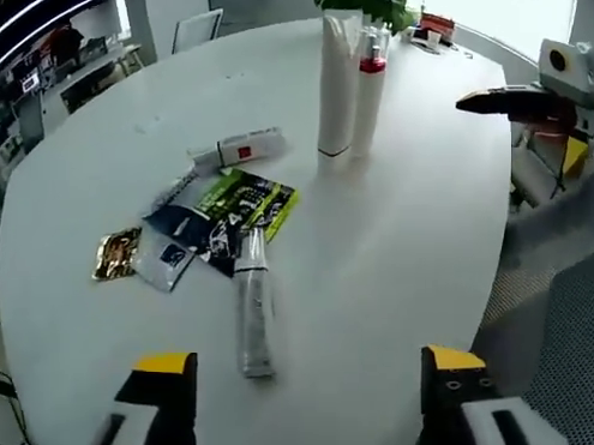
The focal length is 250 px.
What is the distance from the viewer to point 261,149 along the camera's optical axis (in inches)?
12.19

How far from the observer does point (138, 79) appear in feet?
2.117

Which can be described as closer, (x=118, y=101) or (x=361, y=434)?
(x=361, y=434)

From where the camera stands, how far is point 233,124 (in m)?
0.379

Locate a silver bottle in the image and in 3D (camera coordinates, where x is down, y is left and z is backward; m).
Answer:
[253,310], at (0.064, 0.032, -0.176)

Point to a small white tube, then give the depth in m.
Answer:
(238, 149), 0.300 m

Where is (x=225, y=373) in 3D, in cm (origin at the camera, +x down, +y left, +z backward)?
(12.0, 5.9, -17.1)

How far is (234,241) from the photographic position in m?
0.242

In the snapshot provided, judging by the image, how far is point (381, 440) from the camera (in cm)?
13.2

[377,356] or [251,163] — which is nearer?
[377,356]

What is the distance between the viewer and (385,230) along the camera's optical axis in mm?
249

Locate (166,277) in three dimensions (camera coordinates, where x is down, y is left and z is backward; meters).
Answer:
(0.052, 0.129, -0.220)

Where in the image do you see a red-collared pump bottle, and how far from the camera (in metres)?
(365, 90), 0.241 metres

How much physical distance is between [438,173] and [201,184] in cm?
31.0

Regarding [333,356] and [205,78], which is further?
[205,78]

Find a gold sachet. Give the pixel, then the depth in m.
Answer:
(115, 252), 0.238 m

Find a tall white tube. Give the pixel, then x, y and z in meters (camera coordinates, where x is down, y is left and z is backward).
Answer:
[336,100], at (-0.115, -0.036, -0.217)

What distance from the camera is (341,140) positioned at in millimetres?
259

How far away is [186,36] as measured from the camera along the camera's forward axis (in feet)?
2.837

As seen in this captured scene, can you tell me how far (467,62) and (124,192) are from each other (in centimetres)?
135.1

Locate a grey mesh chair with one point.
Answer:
(571, 310)

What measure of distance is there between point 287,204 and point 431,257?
16.0 cm

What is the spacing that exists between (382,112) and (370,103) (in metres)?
0.170
